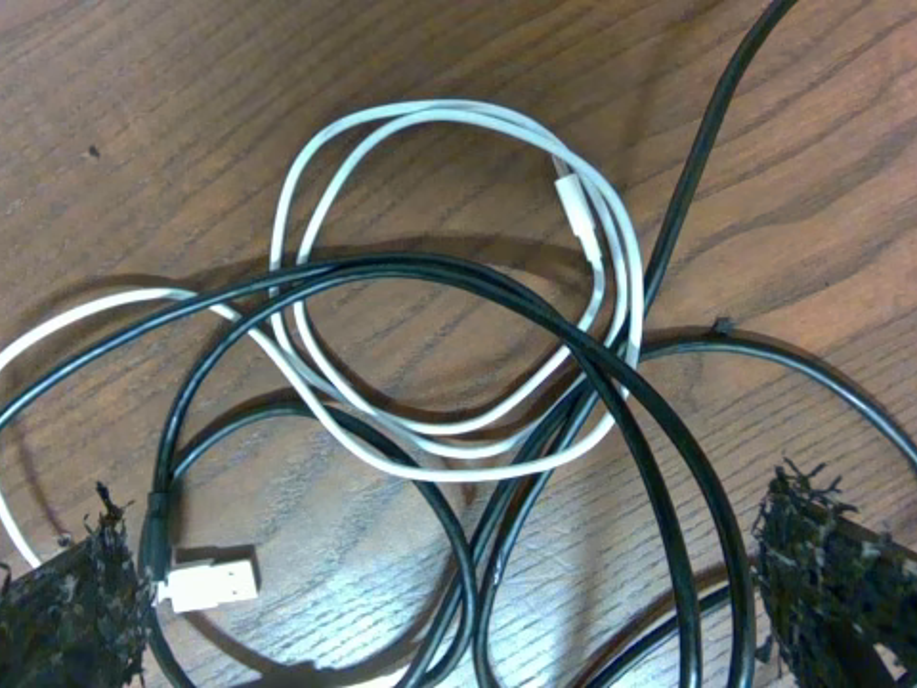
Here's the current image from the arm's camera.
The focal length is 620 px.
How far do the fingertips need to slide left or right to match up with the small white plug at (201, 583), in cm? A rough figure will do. Left 7 centimeters.
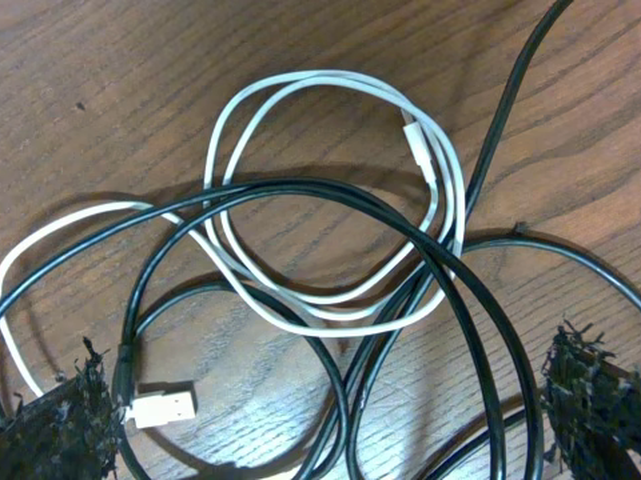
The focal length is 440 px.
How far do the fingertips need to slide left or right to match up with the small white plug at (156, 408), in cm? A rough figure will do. Left 7 centimeters.
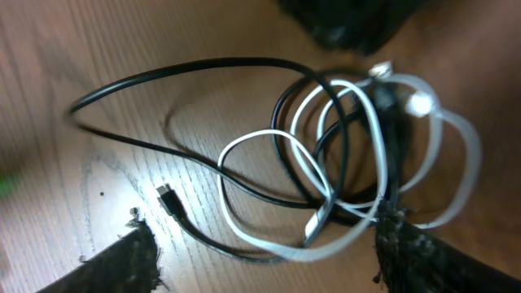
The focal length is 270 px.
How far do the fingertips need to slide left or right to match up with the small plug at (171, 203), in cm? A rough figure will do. Left 7 centimeters.
